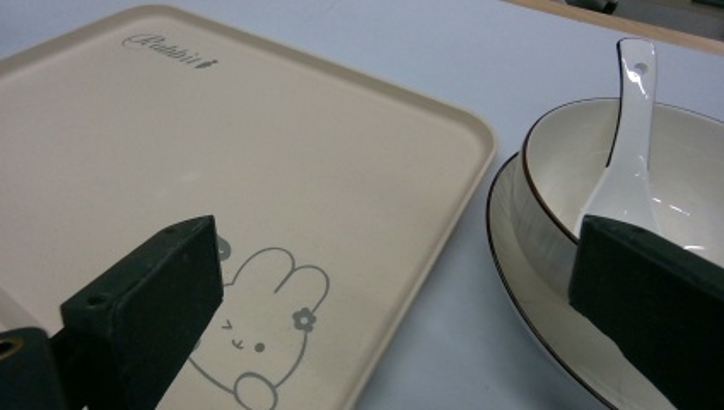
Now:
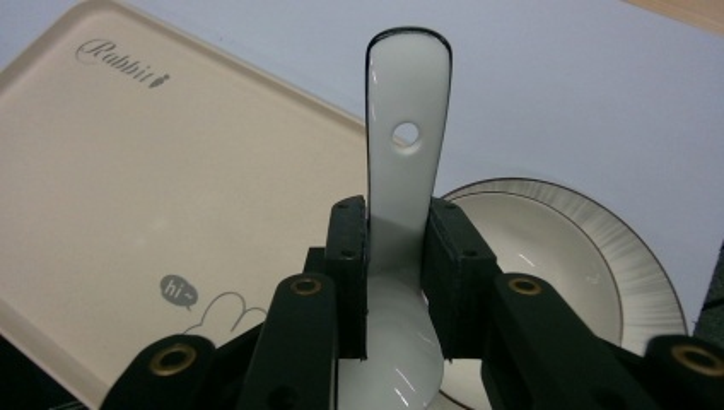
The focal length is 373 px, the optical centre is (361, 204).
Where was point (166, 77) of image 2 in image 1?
[214, 62]
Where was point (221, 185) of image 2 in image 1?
[268, 144]
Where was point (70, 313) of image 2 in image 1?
[49, 266]
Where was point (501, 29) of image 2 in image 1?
[542, 48]
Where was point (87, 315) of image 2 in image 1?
[73, 269]
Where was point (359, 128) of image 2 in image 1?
[421, 103]
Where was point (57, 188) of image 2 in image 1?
[69, 141]
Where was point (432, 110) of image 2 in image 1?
moved
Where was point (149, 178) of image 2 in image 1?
[183, 136]
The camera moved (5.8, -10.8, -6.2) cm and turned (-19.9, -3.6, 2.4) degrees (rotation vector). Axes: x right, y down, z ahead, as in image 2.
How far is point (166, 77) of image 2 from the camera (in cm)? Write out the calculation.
In image 1: (214, 62)
Lens distortion: small
Without the rotation = (214, 62) rotated by (19.9, 3.6, -2.4) degrees = (201, -102)
Shift in y = -102 - 77 = -179 px
Pixels from centre = -102 - 204 = -306 px
Depth = (focal length * move down - pixels from centre * move ahead) / shift = (373 * (-10.8) - (-306) * (-6.2)) / (-179) = (-4028.4 - 1897.2) / (-179) = -5925.6 / (-179) = 33.1 cm
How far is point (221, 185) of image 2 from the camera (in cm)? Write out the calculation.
In image 1: (268, 144)
Lens distortion: small
Without the rotation = (268, 144) rotated by (19.9, 3.6, -2.4) degrees = (277, 3)
Shift in y = 3 - 185 = -182 px
Pixels from centre = 3 - 204 = -201 px
Depth = (focal length * move down - pixels from centre * move ahead) / shift = (373 * (-10.8) - (-201) * (-6.2)) / (-182) = (-4028.4 - 1246.2) / (-182) = -5274.6 / (-182) = 29.0 cm
